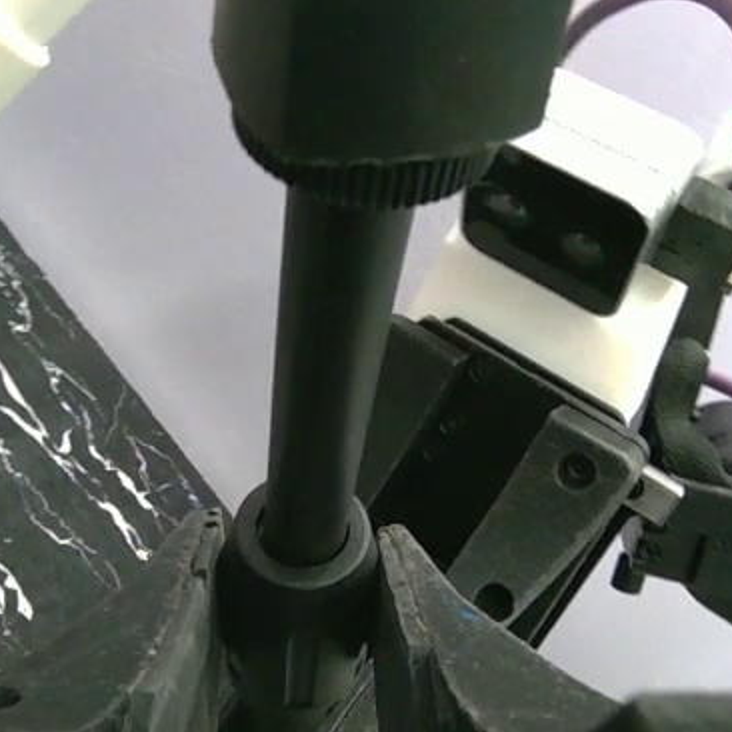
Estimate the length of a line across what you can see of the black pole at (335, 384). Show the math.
Physical size ≈ 1.1 cm
Edges: (274, 374), (375, 391)
Size in the image = √((375 − 274)² + (391 − 374)²) = 102 px
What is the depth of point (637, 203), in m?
0.166
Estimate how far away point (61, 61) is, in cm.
57.8
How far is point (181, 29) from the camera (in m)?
0.555
